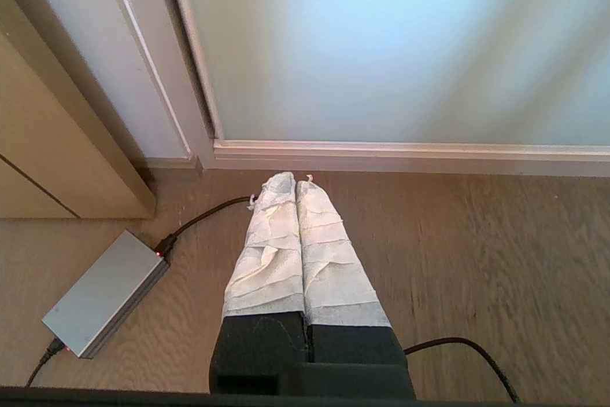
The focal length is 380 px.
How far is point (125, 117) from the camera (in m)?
0.634
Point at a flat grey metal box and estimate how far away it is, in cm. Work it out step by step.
Pixel: (104, 294)
Edge pixels: (83, 274), (127, 315)
Apparent span = sqrt((127 - 83)^2 + (315 - 274)^2) = 60 px
True span ≈ 11.1 cm
Distance = focal length * true span / apparent span = 380 * 11.1 / 60 = 70.3 cm
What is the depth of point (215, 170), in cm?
82.3
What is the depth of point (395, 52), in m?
0.535
